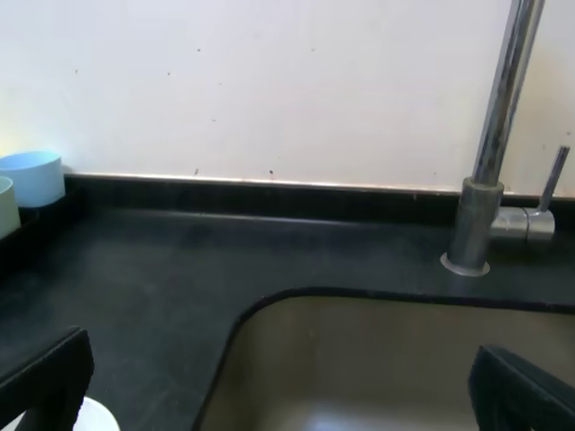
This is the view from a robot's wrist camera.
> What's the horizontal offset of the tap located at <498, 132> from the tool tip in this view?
19.3 cm right to line up with the tap located at <498, 132>.
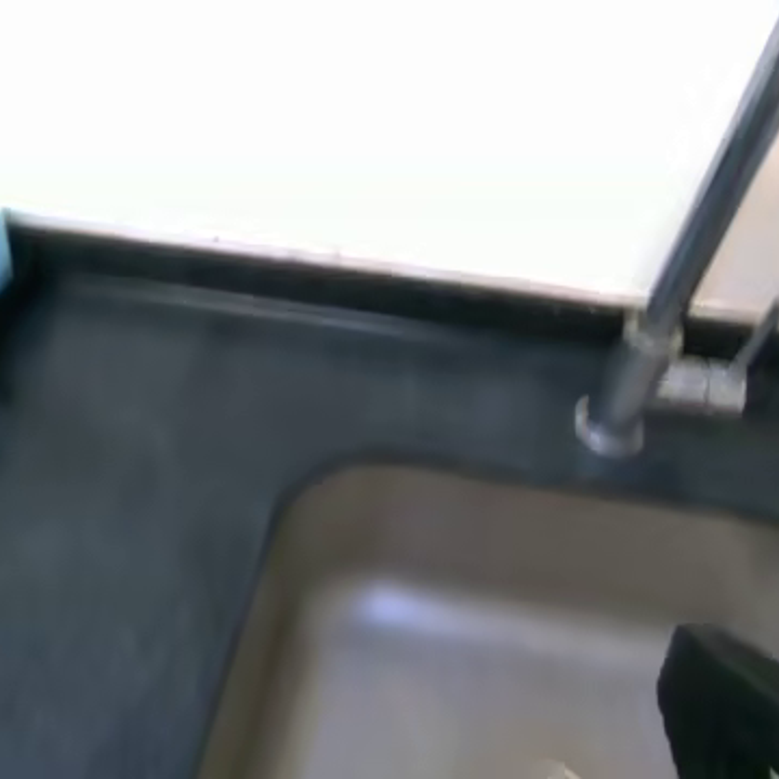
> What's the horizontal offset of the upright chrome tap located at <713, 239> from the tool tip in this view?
22.1 cm right to line up with the upright chrome tap located at <713, 239>.
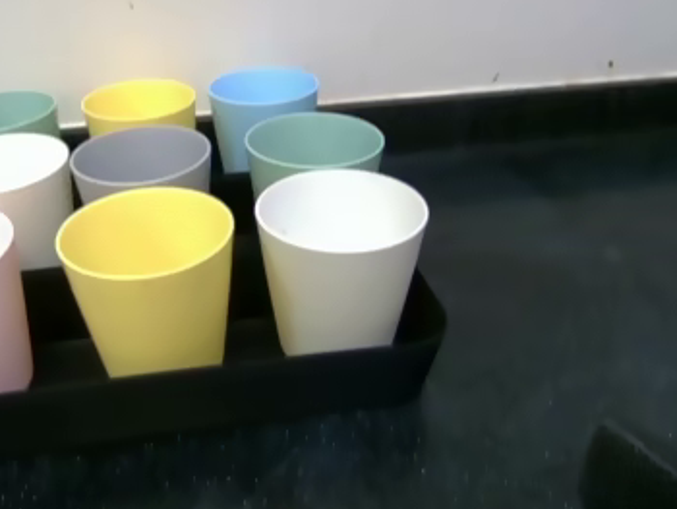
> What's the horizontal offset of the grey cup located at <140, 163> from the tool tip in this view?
8.5 cm left to line up with the grey cup located at <140, 163>.
